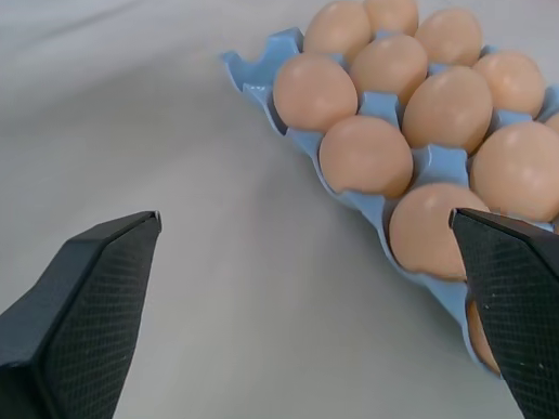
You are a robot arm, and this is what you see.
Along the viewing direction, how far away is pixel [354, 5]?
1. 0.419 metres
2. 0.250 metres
2. 0.250 metres

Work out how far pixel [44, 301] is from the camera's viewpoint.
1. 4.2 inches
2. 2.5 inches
2. 2.5 inches

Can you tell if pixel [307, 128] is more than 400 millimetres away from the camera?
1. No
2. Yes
1. No

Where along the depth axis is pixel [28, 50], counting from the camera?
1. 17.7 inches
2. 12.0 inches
2. 12.0 inches

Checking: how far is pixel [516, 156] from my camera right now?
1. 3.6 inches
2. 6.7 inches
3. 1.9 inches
2. 6.7 inches

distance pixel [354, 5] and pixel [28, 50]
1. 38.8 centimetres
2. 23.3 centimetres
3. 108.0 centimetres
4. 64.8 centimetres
2. 23.3 centimetres

